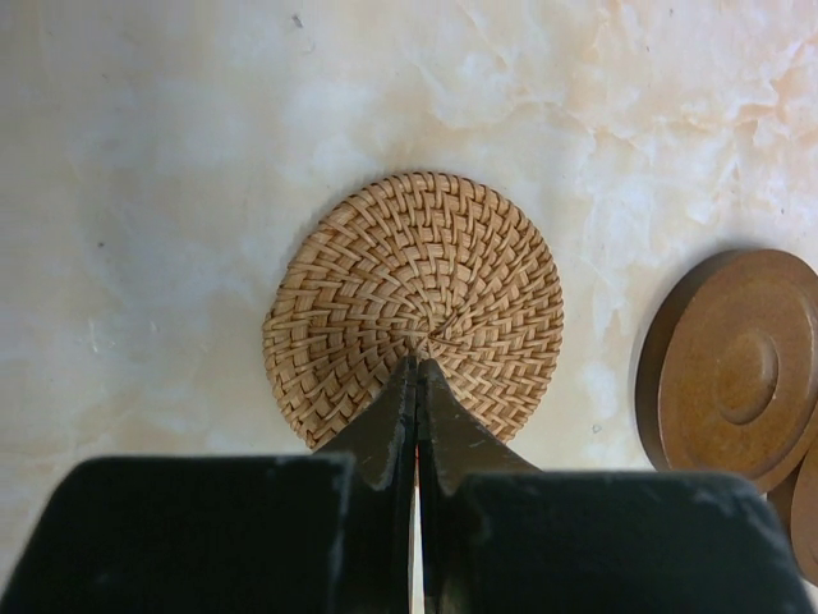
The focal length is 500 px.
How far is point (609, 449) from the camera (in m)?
0.20
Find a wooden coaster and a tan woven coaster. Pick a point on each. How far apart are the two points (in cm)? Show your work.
Wooden coaster: pixel (729, 363), depth: about 20.3 cm
Tan woven coaster: pixel (424, 265), depth: about 15.0 cm
Offset across the image: about 13.1 cm
Depth offset = 20.3 - 15.0 = 5.3 cm
Total distance = sqrt(offset across the image^2 + depth offset^2) = sqrt(13.1^2 + 5.3^2) = 14.1 cm
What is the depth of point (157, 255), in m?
0.13
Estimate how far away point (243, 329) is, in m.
0.14
